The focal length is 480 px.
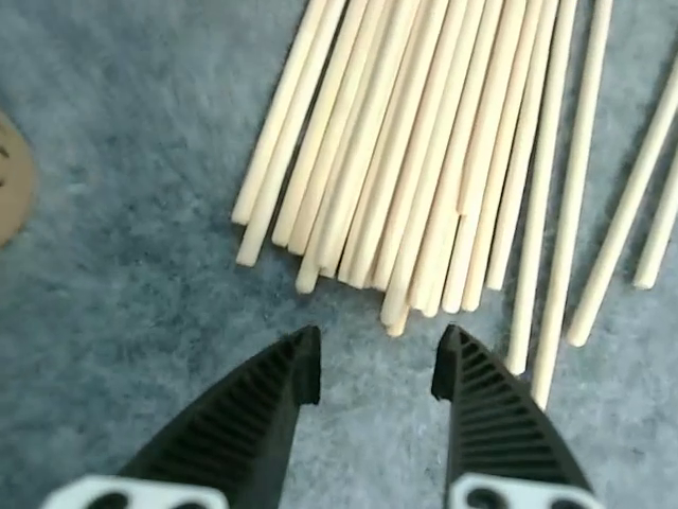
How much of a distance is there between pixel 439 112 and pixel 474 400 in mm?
108

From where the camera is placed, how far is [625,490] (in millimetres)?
159

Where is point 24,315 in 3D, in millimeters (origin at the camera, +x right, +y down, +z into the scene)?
(-99, 19, 147)

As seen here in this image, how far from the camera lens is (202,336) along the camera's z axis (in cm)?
15.3

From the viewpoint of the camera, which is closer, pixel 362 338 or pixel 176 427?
pixel 176 427

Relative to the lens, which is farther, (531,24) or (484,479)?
(531,24)

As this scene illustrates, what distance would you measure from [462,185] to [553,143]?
0.043m

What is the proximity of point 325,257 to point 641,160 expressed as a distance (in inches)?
5.09

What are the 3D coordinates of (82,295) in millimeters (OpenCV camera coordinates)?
(-84, 13, 151)

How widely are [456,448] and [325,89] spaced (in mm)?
129

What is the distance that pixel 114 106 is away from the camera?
0.545ft

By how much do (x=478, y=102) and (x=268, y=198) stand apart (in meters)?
0.084

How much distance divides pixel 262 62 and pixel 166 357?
0.359 feet

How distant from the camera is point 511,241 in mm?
171

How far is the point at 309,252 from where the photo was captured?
0.157 m

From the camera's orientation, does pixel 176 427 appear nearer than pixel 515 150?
Yes

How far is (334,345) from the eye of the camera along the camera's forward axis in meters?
0.158

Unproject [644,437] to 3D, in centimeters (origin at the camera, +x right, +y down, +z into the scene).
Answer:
(10.2, 6.3, 16.4)

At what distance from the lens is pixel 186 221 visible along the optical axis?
0.161 m

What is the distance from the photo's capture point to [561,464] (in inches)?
3.20

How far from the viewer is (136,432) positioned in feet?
0.477
